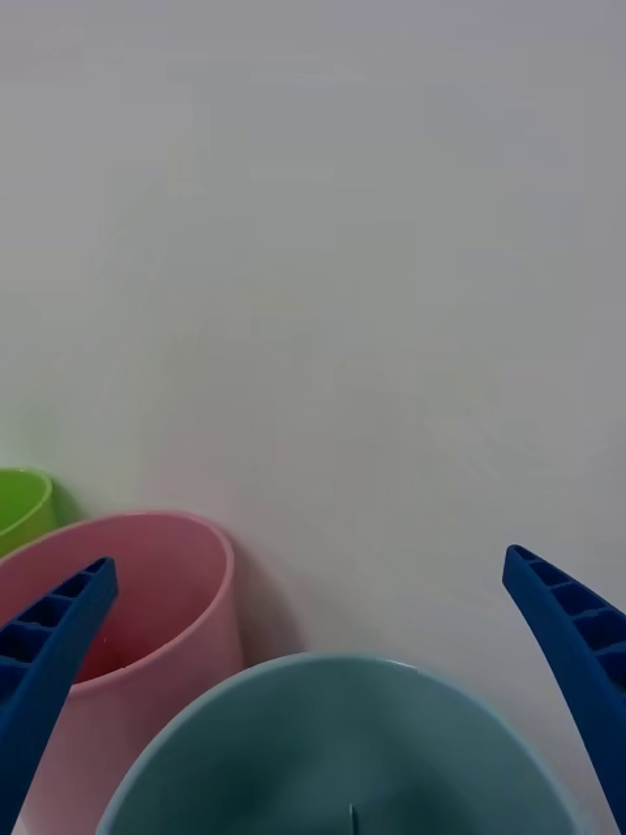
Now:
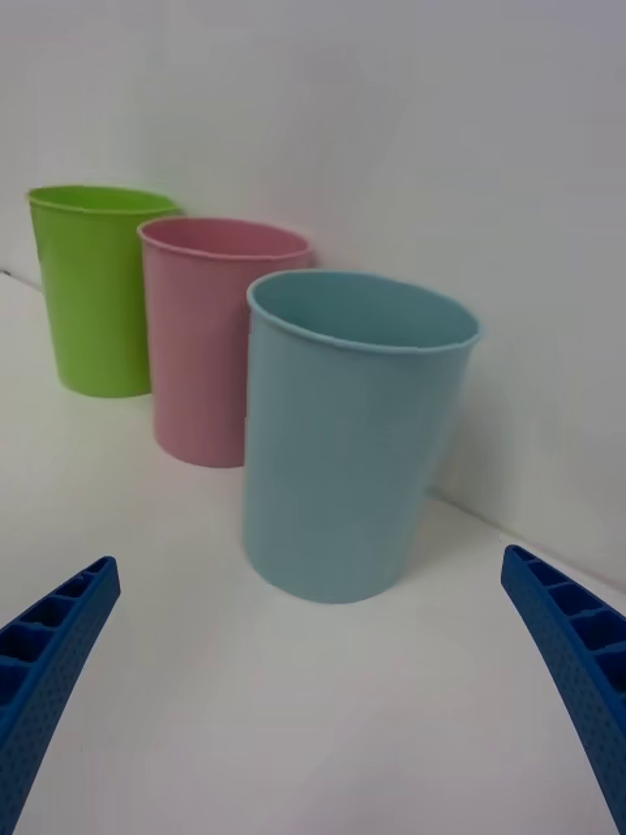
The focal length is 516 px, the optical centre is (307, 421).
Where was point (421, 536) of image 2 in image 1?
out of view
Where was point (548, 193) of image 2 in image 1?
[601, 472]
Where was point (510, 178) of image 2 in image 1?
[524, 449]
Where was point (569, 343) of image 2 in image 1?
out of view
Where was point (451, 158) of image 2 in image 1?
[415, 423]
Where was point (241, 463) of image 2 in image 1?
out of view
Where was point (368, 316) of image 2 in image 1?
[343, 719]
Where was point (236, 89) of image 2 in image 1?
[87, 343]
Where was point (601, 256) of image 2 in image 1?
out of view
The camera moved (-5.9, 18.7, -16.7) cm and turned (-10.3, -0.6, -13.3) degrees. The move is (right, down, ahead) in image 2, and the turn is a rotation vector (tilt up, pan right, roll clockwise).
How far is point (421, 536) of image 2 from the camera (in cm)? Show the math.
Same point in image 1: out of view, so can't triangulate
Estimated depth ≈ 48.7 cm
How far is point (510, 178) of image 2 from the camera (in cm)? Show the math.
Same point in image 1: (524, 449)
Lens distortion: small
Corrected for the turn = (524, 449) rotated by (10.3, 0.6, 13.3) degrees = (528, 407)
Disparity in y = 407 − 178 = 229 px
Pixels from centre = 407 − 421 = -14 px
Depth = (focal length × move down − pixels from centre × move ahead) ÷ disparity = (516 × 18.7 − (-14) × (-16.7)) ÷ 229 = (9649.2 − 233.8) ÷ 229 = 9415.4 ÷ 229 = 41.1 cm
